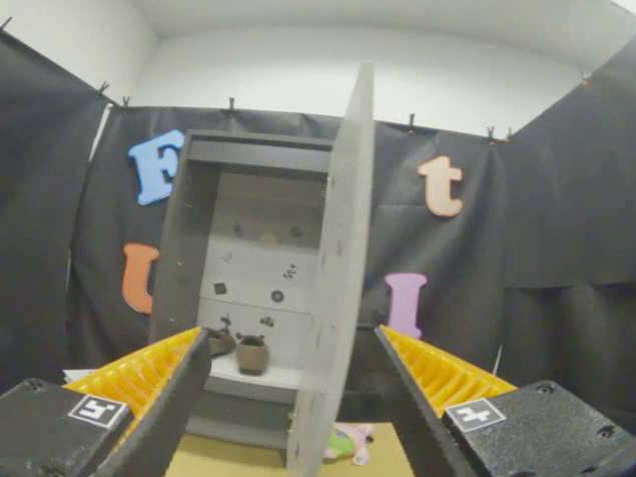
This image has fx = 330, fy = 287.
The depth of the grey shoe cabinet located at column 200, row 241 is 85 cm.
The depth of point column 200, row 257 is 86 cm.
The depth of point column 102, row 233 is 108 cm.
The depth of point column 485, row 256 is 114 cm.
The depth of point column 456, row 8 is 140 cm.
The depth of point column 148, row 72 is 161 cm.
